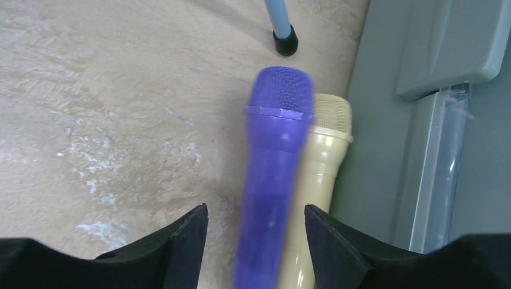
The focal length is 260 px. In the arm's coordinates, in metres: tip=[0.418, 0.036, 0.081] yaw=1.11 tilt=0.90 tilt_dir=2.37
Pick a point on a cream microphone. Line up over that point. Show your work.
Cream microphone: at (323, 153)
Going straight down, the gripper lands at: (242, 207)
Error right in the image ≈ 0.065 m
Error up in the image ≈ 0.036 m
Image right, in the arm's axes = (cos(yaw), sin(yaw)) = (cos(1.11), sin(1.11)) = (0.445, 0.896)
Image up, in the arm's axes = (-sin(yaw), cos(yaw)) = (-0.896, 0.445)
Move = error right × image right + error up × image up = 0.065 × (0.445, 0.896) + 0.036 × (-0.896, 0.445) = (-0.003, 0.074) m
Target = tip + move = (0.418, 0.036) + (-0.003, 0.074) = (0.415, 0.110) m
Distance to move = √((-0.003)² + 0.074²) = 0.074 m
Already lined up (within 0.02 m)? 0.074 ≥ 0.02, so no
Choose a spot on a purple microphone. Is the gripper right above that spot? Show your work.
Purple microphone: at (279, 108)
Going straight down, the gripper lands at: (242, 207)
Error right in the image ≈ 0.015 m
Error up in the image ≈ 0.060 m
Image right, in the arm's axes = (cos(yaw), sin(yaw)) = (cos(1.11), sin(1.11)) = (0.445, 0.896)
Image up, in the arm's axes = (-sin(yaw), cos(yaw)) = (-0.896, 0.445)
Move = error right × image right + error up × image up = 0.015 × (0.445, 0.896) + 0.060 × (-0.896, 0.445) = (-0.047, 0.040) m
Target = tip + move = (0.418, 0.036) + (-0.047, 0.040) = (0.371, 0.076) m
Distance to move = √((-0.047)² + 0.040²) = 0.062 m
Lined up (within 0.02 m)? 0.062 ≥ 0.02, so no
